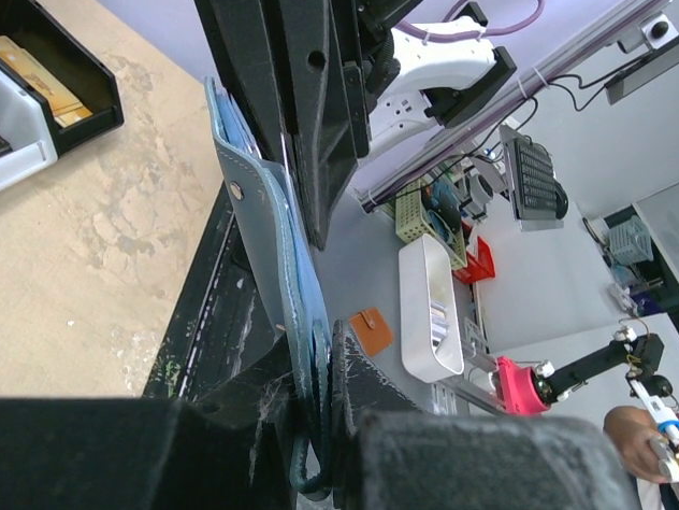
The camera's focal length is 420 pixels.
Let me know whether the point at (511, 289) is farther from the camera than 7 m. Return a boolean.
false
